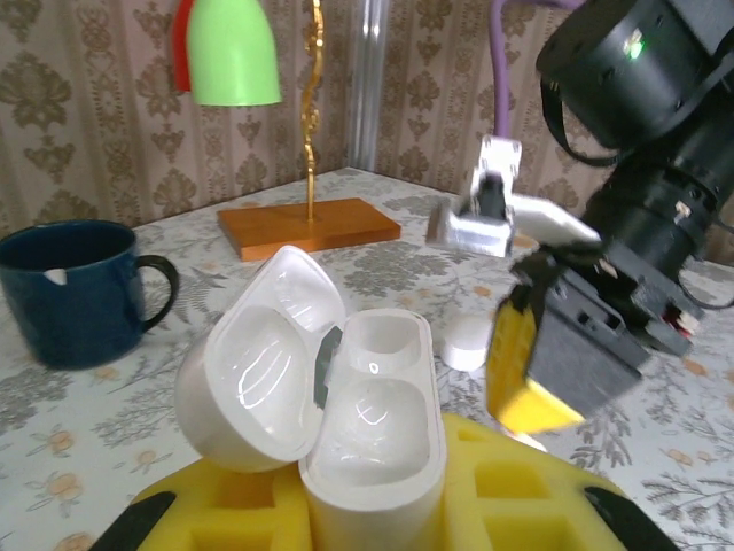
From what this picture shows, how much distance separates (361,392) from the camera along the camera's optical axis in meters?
0.074

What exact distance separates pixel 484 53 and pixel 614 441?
655 millimetres

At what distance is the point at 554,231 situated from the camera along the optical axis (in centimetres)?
22.7

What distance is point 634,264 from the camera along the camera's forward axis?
0.192 metres

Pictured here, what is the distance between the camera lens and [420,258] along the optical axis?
548 millimetres

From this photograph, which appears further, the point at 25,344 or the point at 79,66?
the point at 79,66

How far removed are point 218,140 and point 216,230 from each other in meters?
0.157

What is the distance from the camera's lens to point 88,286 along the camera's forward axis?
29.8 centimetres

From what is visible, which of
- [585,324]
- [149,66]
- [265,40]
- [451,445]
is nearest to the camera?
[451,445]

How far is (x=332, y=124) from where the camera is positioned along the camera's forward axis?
848mm

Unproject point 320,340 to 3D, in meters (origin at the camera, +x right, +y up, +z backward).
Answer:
(-0.009, -0.012, -0.083)

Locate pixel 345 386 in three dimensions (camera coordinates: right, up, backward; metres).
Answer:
(-0.004, -0.018, -0.075)

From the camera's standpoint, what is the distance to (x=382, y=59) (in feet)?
2.781

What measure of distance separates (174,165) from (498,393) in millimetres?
530

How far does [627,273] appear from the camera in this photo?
0.632 ft

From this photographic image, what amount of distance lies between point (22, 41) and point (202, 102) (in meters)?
0.194

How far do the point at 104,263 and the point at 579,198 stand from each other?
2.294 feet

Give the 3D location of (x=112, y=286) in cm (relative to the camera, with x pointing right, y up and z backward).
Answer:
(-18.1, -0.7, -31.1)

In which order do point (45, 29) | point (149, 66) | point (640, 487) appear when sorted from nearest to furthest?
point (640, 487)
point (45, 29)
point (149, 66)

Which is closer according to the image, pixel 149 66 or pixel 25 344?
pixel 25 344

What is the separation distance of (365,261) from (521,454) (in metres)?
0.464

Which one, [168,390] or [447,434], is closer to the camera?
[447,434]

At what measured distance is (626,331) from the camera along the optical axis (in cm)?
21.4
